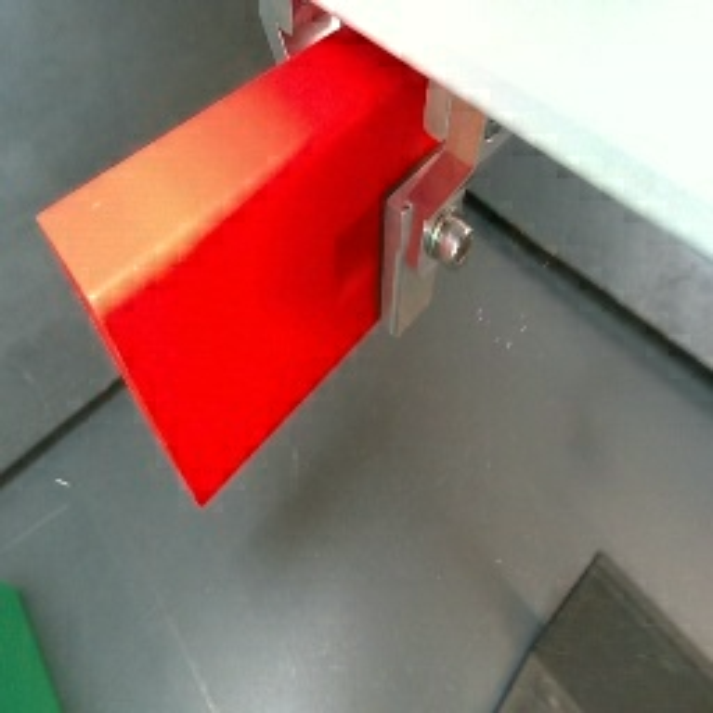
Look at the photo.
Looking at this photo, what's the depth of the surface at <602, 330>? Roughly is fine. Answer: It's roughly 10 in from the lens.
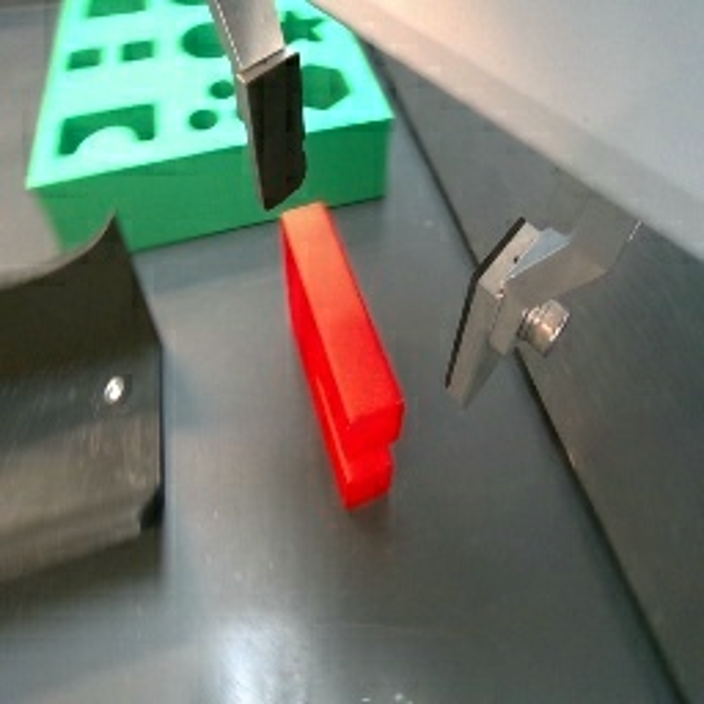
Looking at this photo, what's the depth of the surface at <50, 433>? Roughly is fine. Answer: It's roughly 9 in from the lens.
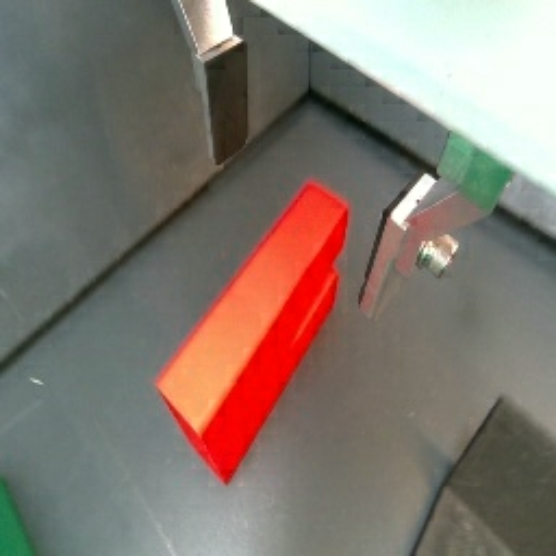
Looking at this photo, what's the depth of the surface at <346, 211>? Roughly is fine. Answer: It's roughly 6 in from the lens.
